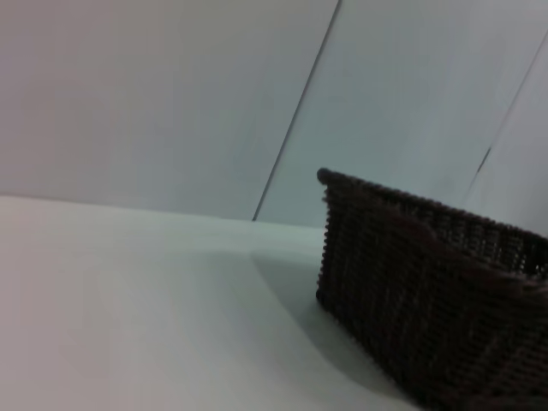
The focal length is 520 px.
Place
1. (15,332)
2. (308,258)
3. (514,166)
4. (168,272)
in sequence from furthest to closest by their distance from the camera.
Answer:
(514,166) → (308,258) → (168,272) → (15,332)

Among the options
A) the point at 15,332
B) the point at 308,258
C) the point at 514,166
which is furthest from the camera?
the point at 514,166

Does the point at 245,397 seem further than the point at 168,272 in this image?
No

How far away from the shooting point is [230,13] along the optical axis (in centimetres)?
49.6

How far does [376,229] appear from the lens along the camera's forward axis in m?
0.402

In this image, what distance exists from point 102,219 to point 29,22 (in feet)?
0.590

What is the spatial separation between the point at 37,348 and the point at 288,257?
0.329m

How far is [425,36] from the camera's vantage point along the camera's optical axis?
2.081ft

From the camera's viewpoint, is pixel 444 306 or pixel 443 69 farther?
pixel 443 69

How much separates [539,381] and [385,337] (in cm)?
10.6

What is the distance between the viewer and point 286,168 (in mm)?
625

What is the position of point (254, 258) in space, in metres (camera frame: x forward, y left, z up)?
(0.545, 0.014, -0.053)

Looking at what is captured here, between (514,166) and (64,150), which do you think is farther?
(514,166)

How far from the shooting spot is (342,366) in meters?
0.400

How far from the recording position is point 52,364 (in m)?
0.289

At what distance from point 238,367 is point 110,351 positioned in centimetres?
8.4

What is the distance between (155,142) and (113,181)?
2.22 inches

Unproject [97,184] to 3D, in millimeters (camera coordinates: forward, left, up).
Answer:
(507, 165, 23)

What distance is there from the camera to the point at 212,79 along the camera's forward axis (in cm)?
51.7

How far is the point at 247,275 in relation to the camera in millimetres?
496

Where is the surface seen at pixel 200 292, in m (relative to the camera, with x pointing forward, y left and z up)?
(0.429, 0.055, -0.070)

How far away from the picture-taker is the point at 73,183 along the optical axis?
0.493m
